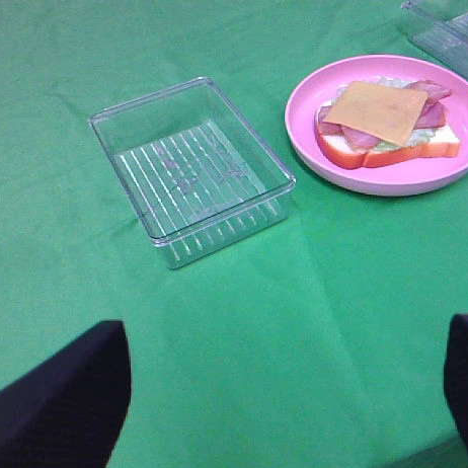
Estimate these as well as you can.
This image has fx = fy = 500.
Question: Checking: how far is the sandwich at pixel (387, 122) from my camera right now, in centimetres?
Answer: 50.6 centimetres

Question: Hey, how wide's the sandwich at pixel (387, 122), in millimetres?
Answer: 133 millimetres

